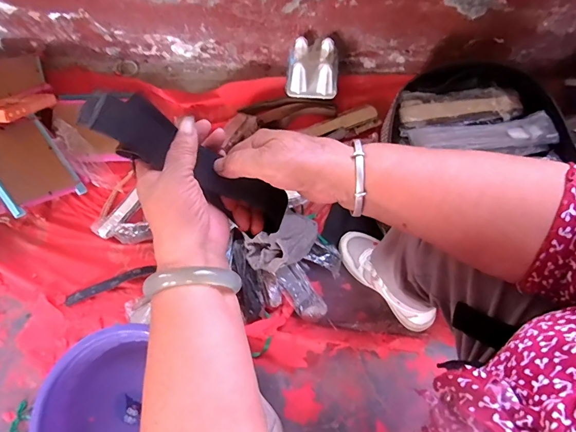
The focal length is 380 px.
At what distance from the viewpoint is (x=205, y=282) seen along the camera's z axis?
29.1cm

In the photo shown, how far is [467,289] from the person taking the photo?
39.0 centimetres

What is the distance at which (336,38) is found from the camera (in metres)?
0.916

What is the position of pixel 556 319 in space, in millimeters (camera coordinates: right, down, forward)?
(194, 75, 274)

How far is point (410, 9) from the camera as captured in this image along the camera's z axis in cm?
83.1

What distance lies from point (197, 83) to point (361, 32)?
0.445 m

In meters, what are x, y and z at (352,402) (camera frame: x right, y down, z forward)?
(0.128, 0.369, 0.746)

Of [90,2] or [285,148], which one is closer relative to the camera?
[285,148]

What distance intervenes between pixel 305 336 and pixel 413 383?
9.22 inches

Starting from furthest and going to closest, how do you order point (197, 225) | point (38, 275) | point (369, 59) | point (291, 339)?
point (369, 59)
point (38, 275)
point (291, 339)
point (197, 225)

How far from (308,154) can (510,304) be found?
0.250 metres

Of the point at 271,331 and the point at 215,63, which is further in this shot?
the point at 215,63

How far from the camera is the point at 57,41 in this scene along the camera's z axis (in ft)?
3.372

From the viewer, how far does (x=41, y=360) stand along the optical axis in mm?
769

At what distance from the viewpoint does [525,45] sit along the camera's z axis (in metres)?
0.894

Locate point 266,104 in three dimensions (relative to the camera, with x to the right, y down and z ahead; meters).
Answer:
(-0.054, -0.282, 0.951)

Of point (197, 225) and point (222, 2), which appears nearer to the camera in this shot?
point (197, 225)

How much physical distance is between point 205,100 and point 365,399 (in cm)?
78.1

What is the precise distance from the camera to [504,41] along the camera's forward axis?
0.888 metres

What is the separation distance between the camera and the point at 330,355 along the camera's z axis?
0.765 m

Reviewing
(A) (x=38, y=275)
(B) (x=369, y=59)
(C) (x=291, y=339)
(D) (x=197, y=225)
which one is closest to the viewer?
(D) (x=197, y=225)

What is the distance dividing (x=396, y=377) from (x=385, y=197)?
58.5 cm

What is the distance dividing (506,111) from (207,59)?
2.434 feet
